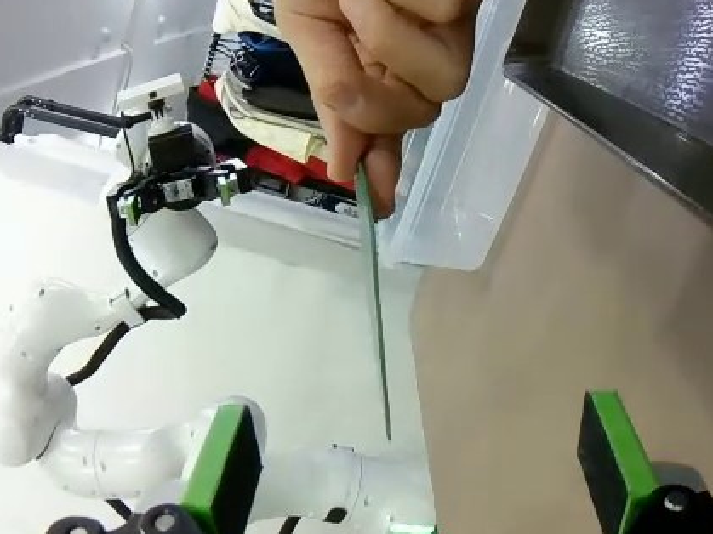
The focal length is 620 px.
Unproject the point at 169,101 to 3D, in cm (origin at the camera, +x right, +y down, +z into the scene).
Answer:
(-21.0, -18.1, 64.4)

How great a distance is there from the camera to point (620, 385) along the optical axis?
326 mm

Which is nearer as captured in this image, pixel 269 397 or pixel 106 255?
pixel 106 255

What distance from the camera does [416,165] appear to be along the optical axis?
2.354 feet

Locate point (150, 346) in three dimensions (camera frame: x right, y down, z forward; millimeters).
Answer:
(-709, 274, 2023)

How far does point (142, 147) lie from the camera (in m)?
0.663

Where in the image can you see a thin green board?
(375, 308)

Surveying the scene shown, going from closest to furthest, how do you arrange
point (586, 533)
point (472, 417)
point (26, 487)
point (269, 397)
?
point (586, 533), point (472, 417), point (269, 397), point (26, 487)

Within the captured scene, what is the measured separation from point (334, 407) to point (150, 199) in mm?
1555

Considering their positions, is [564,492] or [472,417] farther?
[472,417]

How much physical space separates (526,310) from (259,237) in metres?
1.538

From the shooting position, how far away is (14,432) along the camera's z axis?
0.776m

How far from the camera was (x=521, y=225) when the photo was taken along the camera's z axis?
1.828 feet

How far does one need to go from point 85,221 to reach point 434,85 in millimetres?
1824

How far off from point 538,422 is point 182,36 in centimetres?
526.3

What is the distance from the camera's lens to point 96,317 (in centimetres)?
82.6

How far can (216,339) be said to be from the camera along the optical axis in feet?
6.546

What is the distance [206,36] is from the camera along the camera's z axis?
5545 millimetres
